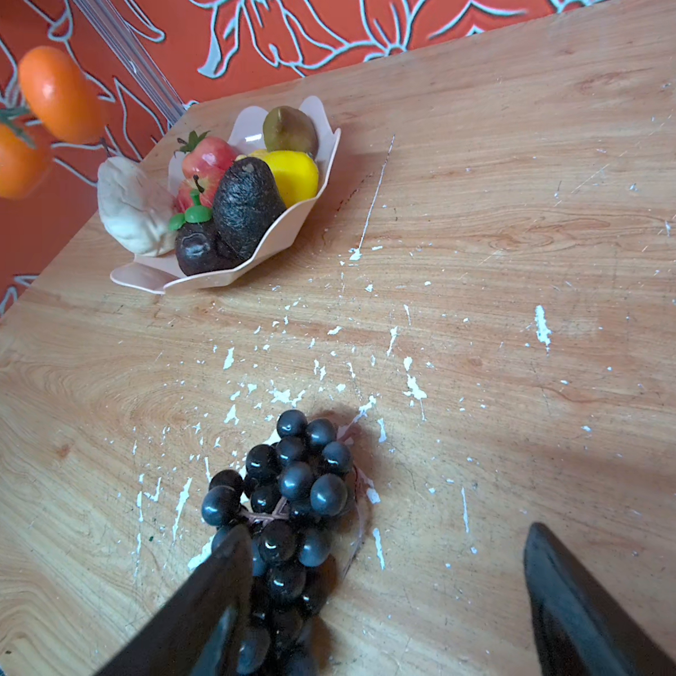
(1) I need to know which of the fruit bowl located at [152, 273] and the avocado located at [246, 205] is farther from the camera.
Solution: The fruit bowl
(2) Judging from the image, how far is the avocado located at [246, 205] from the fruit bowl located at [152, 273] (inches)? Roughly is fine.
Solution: 6in
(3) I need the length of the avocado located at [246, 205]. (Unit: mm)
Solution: 66mm
